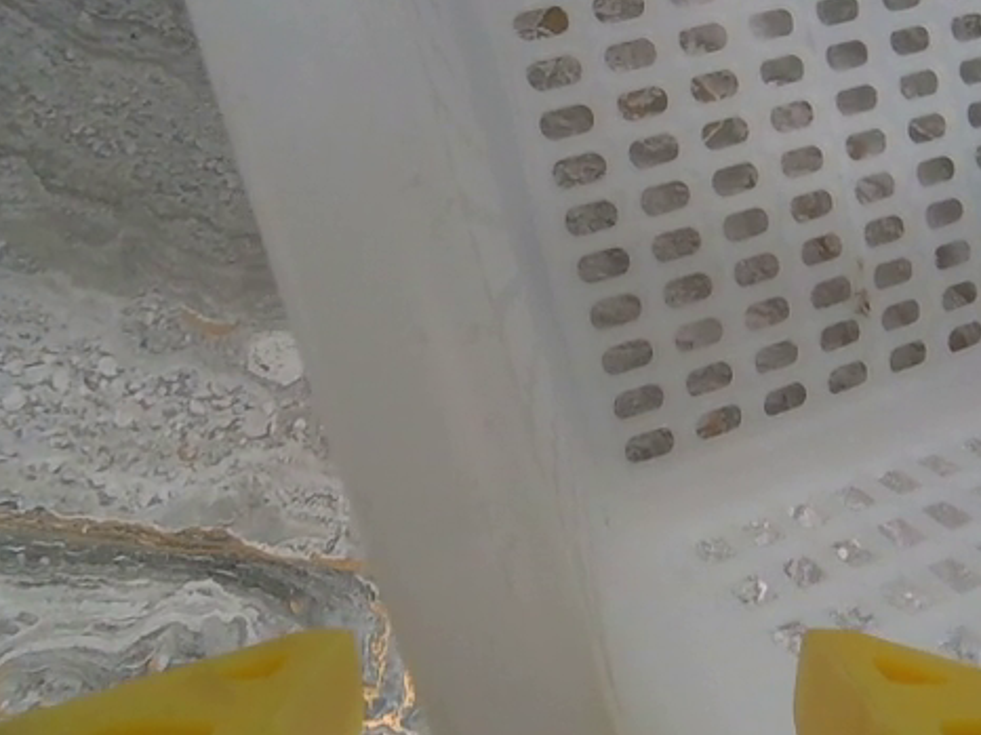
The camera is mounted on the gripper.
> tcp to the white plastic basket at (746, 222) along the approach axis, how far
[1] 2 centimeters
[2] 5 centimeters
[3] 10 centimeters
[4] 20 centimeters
3
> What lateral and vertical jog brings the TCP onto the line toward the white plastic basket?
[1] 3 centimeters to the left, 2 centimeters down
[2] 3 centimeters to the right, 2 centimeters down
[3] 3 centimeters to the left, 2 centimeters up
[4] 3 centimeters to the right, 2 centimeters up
4
